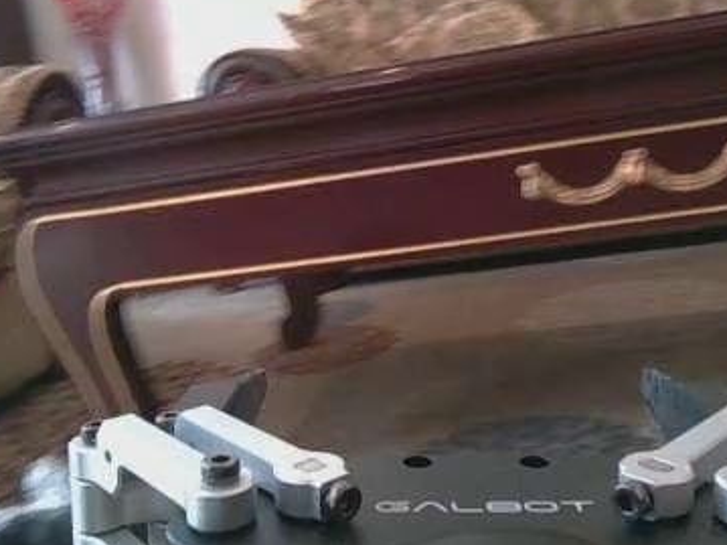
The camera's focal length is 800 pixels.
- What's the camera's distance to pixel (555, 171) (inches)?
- It's 32 inches away.
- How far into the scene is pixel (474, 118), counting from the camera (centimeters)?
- That's 82 centimeters.
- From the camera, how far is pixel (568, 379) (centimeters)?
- 125 centimeters from the camera.
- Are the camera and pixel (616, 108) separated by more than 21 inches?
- Yes.
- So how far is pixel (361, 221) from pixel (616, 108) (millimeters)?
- The distance is about 298 millimeters.
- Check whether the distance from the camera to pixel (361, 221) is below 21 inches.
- No.
